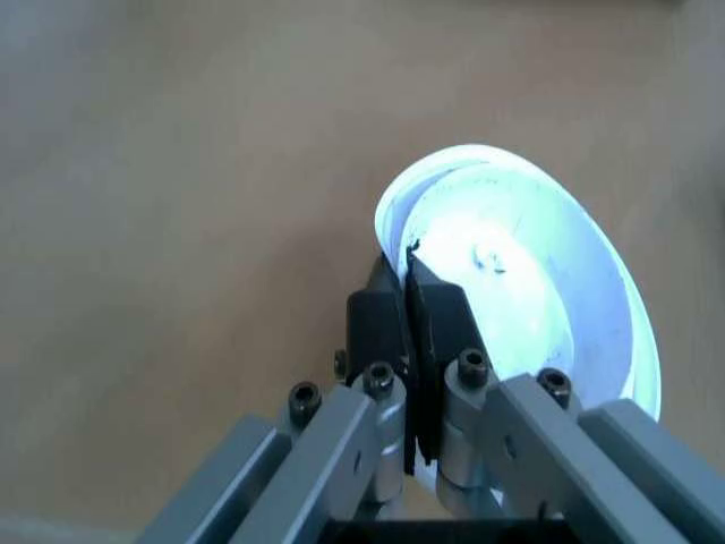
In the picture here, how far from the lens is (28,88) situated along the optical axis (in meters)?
0.304

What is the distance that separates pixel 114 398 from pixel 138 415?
0.69 inches

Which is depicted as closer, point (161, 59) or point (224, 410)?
point (224, 410)

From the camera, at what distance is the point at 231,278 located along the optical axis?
23.3 centimetres

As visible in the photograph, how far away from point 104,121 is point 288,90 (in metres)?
0.145

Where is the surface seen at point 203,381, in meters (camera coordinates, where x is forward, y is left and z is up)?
(0.209, 0.088, -0.046)

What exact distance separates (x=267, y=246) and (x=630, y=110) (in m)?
0.277

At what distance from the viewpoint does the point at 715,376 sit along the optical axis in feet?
0.655

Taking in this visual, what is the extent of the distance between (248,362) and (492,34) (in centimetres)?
27.8

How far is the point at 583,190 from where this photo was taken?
0.812 ft

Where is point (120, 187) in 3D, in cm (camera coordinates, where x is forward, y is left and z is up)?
(26.3, 17.1, 4.6)

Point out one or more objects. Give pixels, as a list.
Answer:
- white disc (531, 285)

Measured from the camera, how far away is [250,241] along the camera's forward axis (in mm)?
242

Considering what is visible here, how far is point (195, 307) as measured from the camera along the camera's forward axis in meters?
0.226

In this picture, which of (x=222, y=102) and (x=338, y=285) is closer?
(x=338, y=285)

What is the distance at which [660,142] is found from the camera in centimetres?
26.1

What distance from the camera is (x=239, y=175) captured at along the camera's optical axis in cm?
26.3
